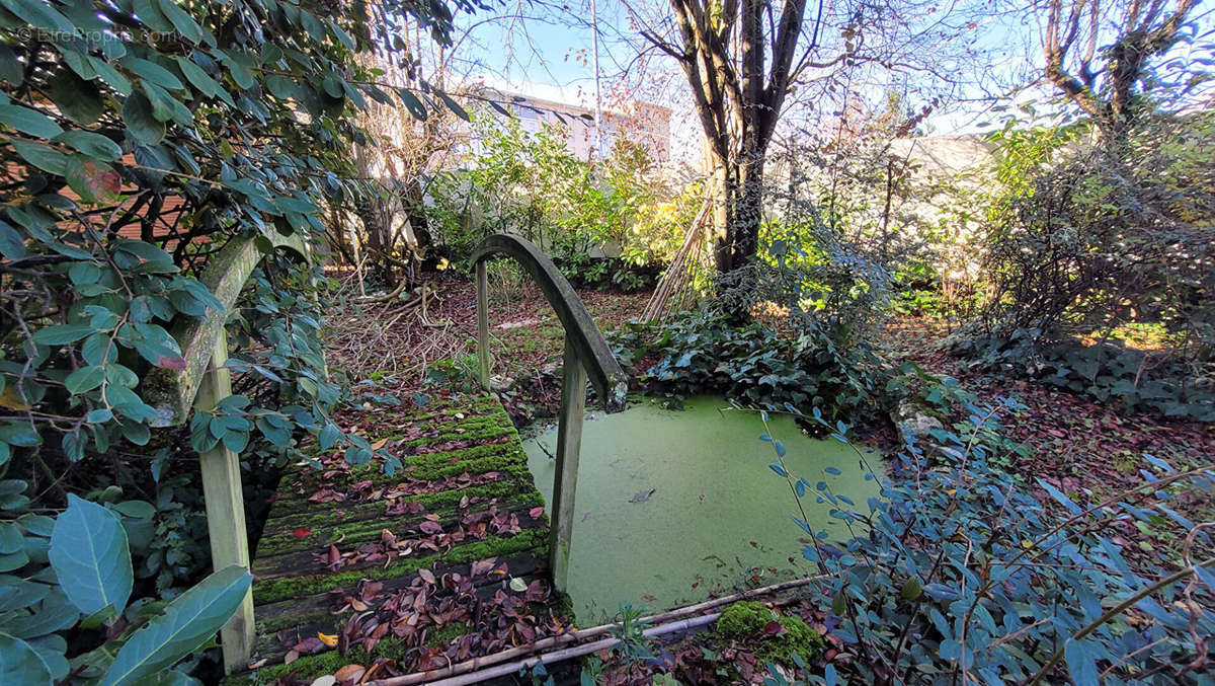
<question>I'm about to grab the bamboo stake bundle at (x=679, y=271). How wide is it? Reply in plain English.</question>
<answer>The bamboo stake bundle at (x=679, y=271) measures 0.21 m across.</answer>
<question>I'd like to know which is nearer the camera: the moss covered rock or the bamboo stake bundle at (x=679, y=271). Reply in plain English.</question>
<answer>Between the bamboo stake bundle at (x=679, y=271) and the moss covered rock, the nearer to the camera turns out to be the moss covered rock.</answer>
